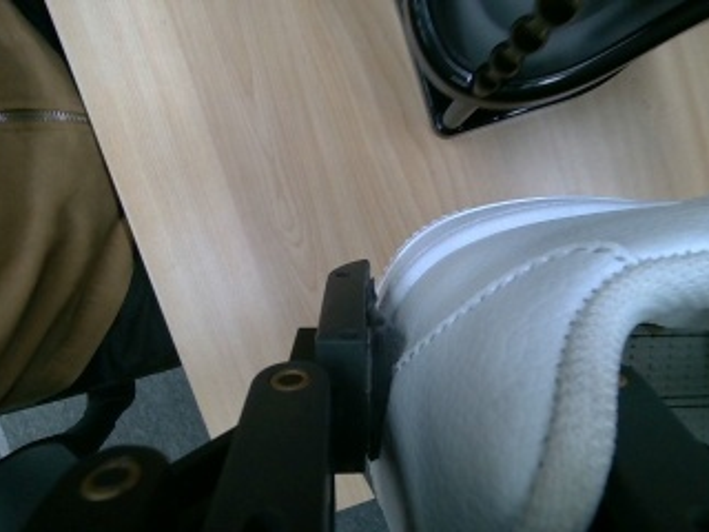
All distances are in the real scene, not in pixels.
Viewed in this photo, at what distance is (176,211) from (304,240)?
10.1 centimetres

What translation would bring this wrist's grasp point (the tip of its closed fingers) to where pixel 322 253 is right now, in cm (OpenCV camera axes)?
(-3.9, -1.6, 26.7)

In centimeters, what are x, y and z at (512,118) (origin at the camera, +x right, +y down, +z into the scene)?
(12.4, -11.5, 36.9)

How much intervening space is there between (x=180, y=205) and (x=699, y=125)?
0.413m

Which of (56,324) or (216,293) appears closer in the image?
(216,293)

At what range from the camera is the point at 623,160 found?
371 mm

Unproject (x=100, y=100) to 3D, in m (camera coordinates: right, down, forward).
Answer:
(-0.192, -0.126, 0.374)

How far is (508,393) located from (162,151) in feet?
1.212

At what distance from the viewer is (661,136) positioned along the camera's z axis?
36.9 cm

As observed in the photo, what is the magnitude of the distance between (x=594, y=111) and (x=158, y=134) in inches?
13.36

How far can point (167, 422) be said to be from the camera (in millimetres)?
1066

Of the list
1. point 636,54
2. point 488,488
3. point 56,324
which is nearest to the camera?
point 488,488

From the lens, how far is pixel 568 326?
6.3 centimetres

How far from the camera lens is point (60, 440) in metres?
0.378

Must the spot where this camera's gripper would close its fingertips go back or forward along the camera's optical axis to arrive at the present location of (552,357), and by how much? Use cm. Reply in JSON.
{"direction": "back", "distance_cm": 5.0}

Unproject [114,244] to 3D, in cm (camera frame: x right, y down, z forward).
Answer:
(-20.5, -1.8, 42.0)

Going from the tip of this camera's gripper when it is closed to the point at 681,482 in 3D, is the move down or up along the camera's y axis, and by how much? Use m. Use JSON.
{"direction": "down", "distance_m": 0.018}

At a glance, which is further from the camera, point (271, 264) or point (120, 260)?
point (120, 260)

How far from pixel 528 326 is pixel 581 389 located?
0.011 metres

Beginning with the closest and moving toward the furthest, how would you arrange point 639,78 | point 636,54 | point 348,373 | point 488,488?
point 488,488
point 348,373
point 636,54
point 639,78

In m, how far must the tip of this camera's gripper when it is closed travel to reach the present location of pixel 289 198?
0.279

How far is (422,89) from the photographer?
36.9cm

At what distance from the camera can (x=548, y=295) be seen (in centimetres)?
6.8

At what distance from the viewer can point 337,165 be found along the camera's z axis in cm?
37.4

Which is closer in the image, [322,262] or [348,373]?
[348,373]

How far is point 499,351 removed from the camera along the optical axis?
0.221 ft

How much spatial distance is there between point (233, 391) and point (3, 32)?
317 millimetres
